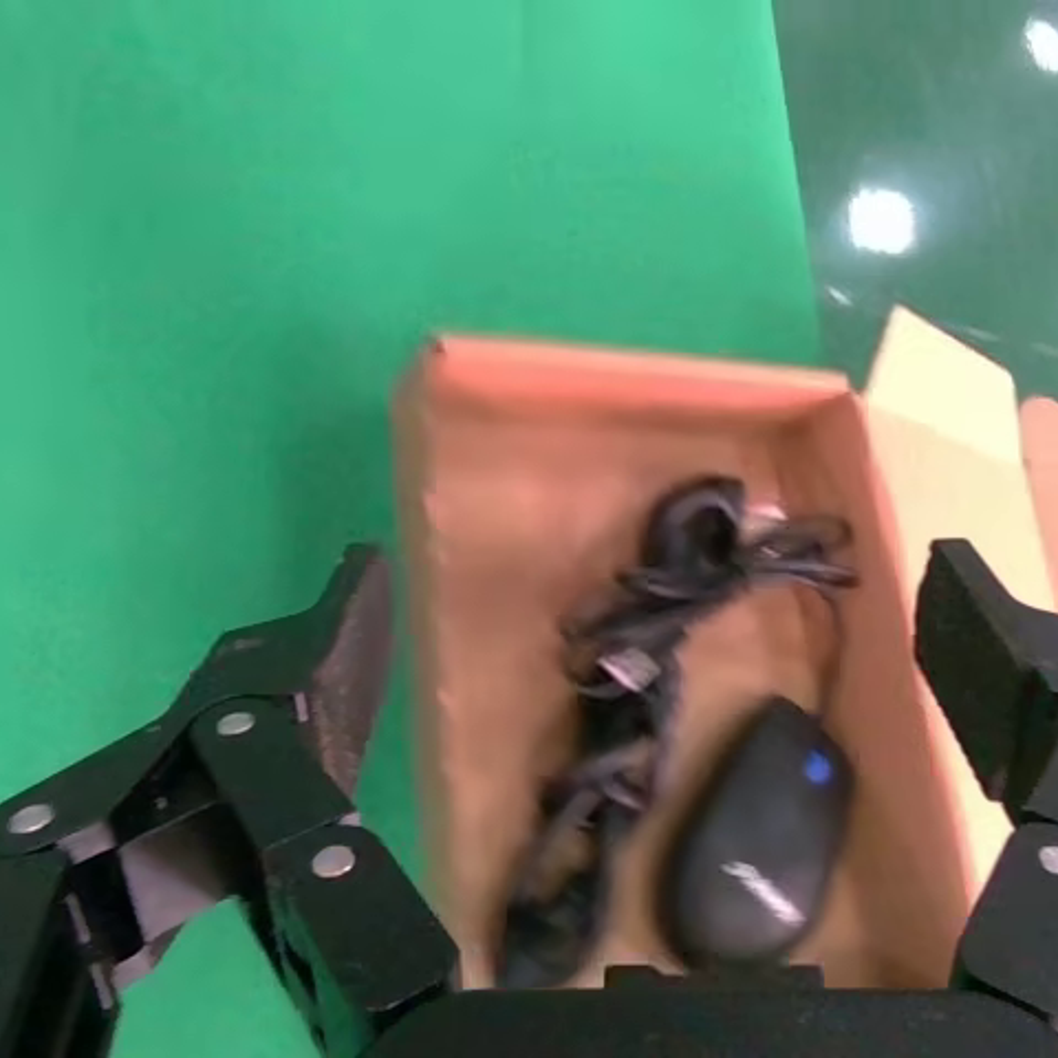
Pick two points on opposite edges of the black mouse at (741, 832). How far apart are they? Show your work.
Actual span ≈ 5.6 cm
Opposite edges: (692, 806), (830, 881)
Apparent span = sqrt((830 - 692)^2 + (881 - 806)^2) = 157 px
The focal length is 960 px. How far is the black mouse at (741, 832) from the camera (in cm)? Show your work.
Distance from the camera = focal length * actual span / apparent span = 960 * 5.6 / 157 = 34.2 cm
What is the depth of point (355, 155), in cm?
36.4
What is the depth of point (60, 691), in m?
0.266
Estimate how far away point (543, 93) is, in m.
0.417
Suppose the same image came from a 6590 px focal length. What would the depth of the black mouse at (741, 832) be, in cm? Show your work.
Distance from the camera = focal length * actual span / apparent span = 6590 * 5.6 / 157 = 235.1 cm
